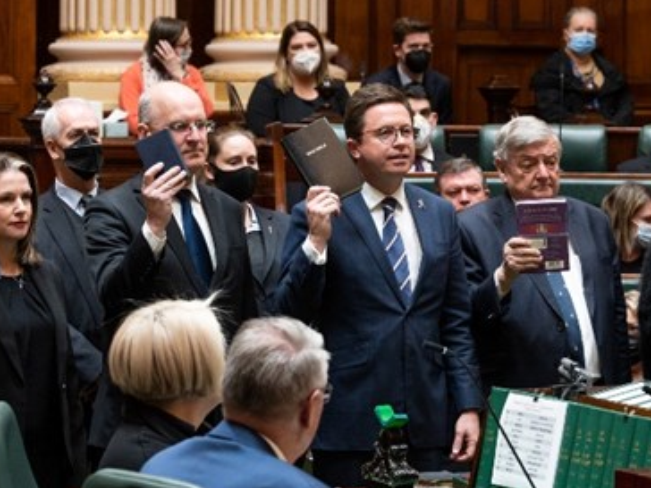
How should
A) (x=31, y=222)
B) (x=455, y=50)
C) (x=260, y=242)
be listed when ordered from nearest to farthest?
(x=31, y=222)
(x=260, y=242)
(x=455, y=50)

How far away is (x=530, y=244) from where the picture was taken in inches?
198

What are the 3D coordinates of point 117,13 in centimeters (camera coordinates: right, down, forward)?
(-102, -113, 1080)

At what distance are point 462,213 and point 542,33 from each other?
23.6ft

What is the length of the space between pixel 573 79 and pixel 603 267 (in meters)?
5.54

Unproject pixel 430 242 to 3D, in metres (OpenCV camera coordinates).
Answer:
(0.25, 0.00, 5.23)

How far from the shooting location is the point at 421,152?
877cm

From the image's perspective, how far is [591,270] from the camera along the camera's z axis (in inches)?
208

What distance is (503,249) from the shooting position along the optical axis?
529 centimetres

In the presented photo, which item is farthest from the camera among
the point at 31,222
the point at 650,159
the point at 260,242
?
the point at 650,159

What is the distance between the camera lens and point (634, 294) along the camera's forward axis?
672cm

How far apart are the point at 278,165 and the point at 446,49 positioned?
448 centimetres

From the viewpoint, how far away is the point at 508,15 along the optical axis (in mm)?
12495

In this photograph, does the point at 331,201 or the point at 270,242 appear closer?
the point at 331,201

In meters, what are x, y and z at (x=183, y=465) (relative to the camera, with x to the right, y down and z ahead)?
(-0.21, 0.33, 3.28)

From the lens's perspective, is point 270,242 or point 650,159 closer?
point 270,242

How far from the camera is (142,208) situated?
5.44m

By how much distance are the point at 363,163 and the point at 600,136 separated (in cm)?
462

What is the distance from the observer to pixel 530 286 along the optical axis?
5.25 metres

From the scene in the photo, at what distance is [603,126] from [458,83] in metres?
2.36

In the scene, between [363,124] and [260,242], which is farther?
[260,242]

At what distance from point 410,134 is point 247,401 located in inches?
78.6

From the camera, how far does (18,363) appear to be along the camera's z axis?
4794 millimetres
